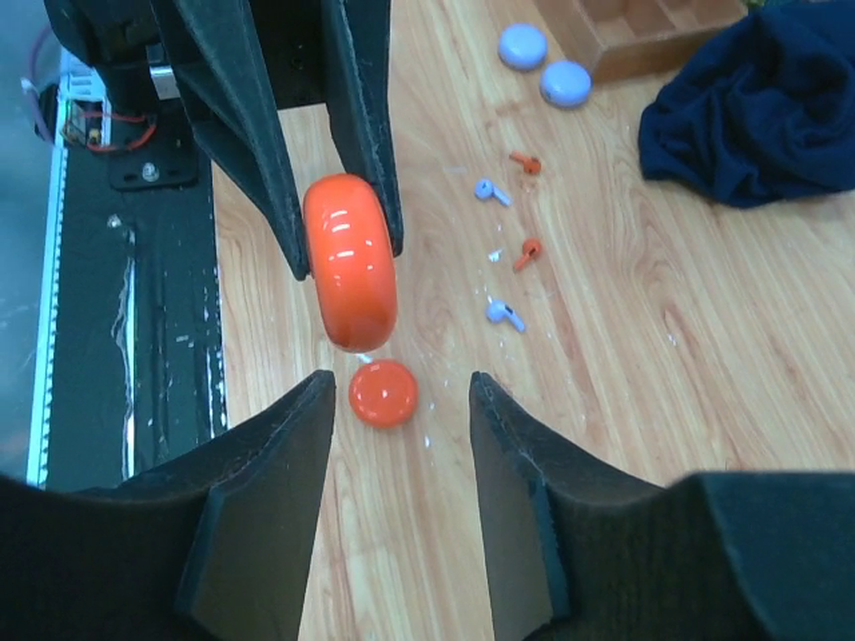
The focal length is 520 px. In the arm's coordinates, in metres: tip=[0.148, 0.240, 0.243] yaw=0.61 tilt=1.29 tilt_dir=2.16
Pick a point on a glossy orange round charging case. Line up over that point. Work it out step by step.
Glossy orange round charging case: at (352, 263)
Spot straight below the gripper: (379, 482)
Offset right in the image ~ -0.014 m
Offset up in the image ~ 0.018 m
Image right, in the arm's axes = (cos(yaw), sin(yaw)) = (cos(0.61), sin(0.61)) = (0.820, 0.573)
Image up, in the arm's axes = (-sin(yaw), cos(yaw)) = (-0.573, 0.820)
Move = offset right * image right + offset up * image up = -0.014 * (0.820, 0.573) + 0.018 * (-0.573, 0.820) = (-0.022, 0.007) m
Target = tip + move = (0.148, 0.240) + (-0.022, 0.007) = (0.126, 0.247) m
Distance to move = sqrt((-0.022)**2 + 0.007**2) = 0.023 m
Lined up before moving (within 0.02 m)? 0.023 >= 0.02, so no
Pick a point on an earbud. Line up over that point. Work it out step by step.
Earbud: at (497, 310)
Spot straight below the gripper: (379, 482)
Offset right in the image ~ 0.087 m
Offset up in the image ~ 0.130 m
Image right, in the arm's axes = (cos(yaw), sin(yaw)) = (cos(0.61), sin(0.61)) = (0.820, 0.573)
Image up, in the arm's axes = (-sin(yaw), cos(yaw)) = (-0.573, 0.820)
Move = offset right * image right + offset up * image up = 0.087 * (0.820, 0.573) + 0.130 * (-0.573, 0.820) = (-0.003, 0.156) m
Target = tip + move = (0.148, 0.240) + (-0.003, 0.156) = (0.145, 0.396) m
Distance to move = sqrt((-0.003)**2 + 0.156**2) = 0.156 m
Lined up before moving (within 0.02 m)? 0.156 >= 0.02, so no
